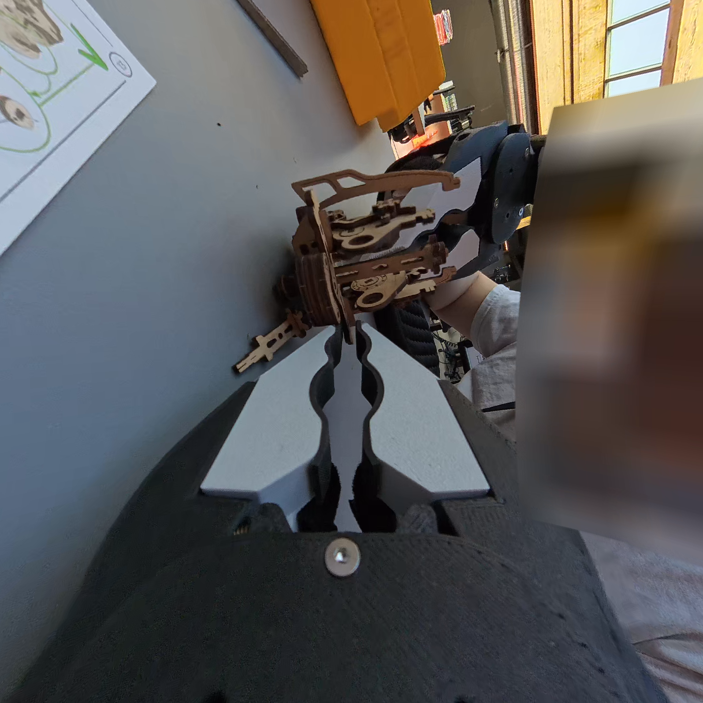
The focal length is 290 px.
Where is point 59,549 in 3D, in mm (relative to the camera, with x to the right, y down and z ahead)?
(-61, 42, 62)

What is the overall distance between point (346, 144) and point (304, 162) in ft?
0.407

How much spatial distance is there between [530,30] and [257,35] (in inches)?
281.59

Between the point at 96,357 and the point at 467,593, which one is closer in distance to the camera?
the point at 467,593

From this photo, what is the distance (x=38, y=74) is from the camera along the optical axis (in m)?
0.076

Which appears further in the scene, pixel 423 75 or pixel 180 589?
pixel 423 75

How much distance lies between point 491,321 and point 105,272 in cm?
44.3

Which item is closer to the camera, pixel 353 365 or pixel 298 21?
pixel 353 365

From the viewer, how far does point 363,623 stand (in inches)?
1.69

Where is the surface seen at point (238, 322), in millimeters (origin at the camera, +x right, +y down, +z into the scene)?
(-46, -12, 120)

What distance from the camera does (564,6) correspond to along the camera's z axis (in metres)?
4.253

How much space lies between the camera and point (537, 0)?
4292 millimetres

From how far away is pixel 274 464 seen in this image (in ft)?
0.229

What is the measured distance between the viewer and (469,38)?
4.910m

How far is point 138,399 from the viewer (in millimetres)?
81

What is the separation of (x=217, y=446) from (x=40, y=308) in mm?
51

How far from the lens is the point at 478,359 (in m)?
0.910
